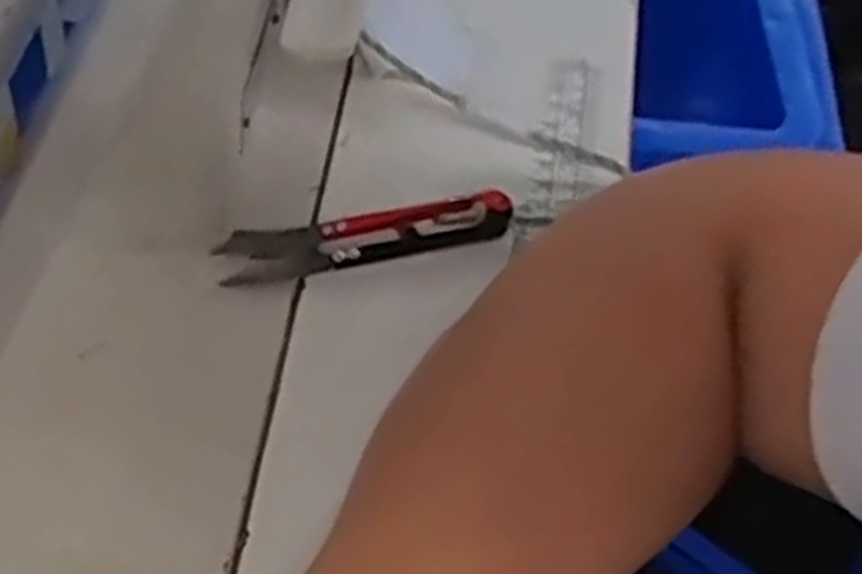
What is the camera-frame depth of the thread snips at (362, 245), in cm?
38.5
